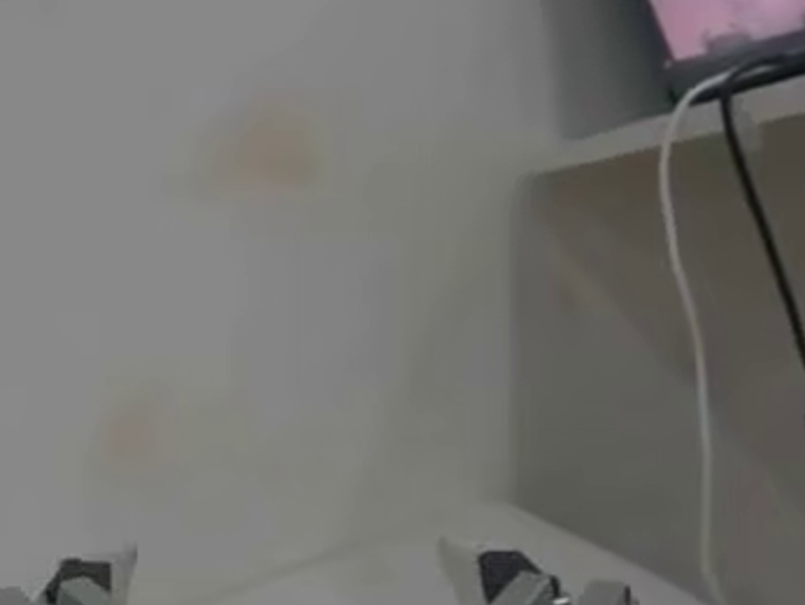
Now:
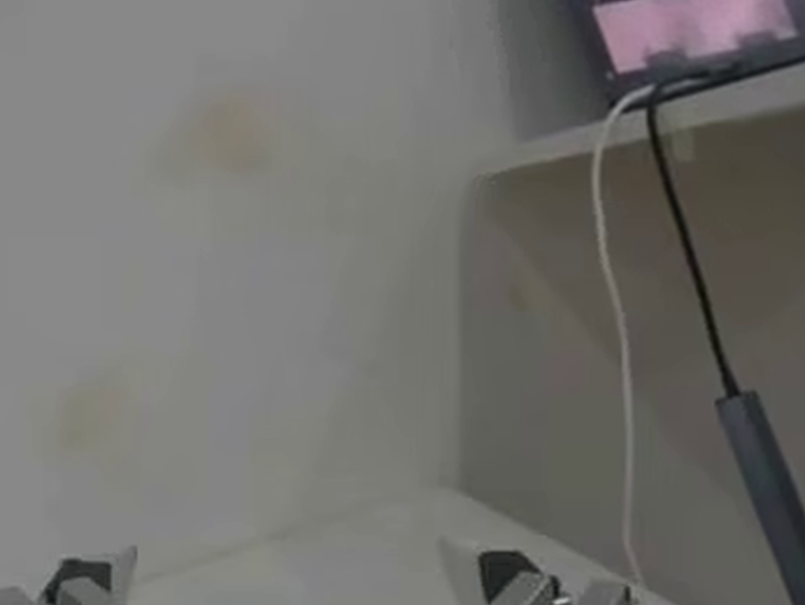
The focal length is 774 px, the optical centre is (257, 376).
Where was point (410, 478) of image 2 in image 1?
[463, 493]
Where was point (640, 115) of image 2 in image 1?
[713, 106]
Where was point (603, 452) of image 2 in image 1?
[667, 461]
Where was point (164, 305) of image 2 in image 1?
[203, 323]
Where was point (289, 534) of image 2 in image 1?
[339, 555]
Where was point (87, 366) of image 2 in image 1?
[126, 388]
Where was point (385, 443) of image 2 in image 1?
[436, 458]
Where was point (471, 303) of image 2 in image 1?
[523, 310]
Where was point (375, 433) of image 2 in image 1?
[426, 449]
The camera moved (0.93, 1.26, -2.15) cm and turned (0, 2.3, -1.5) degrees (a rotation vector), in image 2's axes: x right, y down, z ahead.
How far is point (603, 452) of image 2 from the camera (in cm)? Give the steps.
In image 1: (667, 461)
Lens distortion: small
With the camera's turn undone = (667, 461) rotated by (0, -2.3, 1.5) degrees = (626, 469)
Disparity in x = 626 − 603 = 23 px
Pixels from centre = 626 − 257 = 369 px
Depth = (focal length × move right − pixels from centre × move ahead) / disparity = (774 × 0.93 − 369 × (-2.15)) / 23 = (719.82 − (-793.35)) / 23 = 1513.17 / 23 = 65.8 cm
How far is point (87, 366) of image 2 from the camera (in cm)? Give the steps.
In image 1: (126, 388)
Lens distortion: small
With the camera's turn undone = (126, 388) rotated by (0, -2.3, 1.5) degrees = (94, 384)
Disparity in y = 384 − 366 = 18 px
Pixels from centre = 384 − 376 = 8 px
Depth = (focal length × move down − pixels from centre × move ahead) / disparity = (774 × 1.26 − 8 × (-2.15)) / 18 = (975.24 − (-17.2)) / 18 = 992.44 / 18 = 55.1 cm
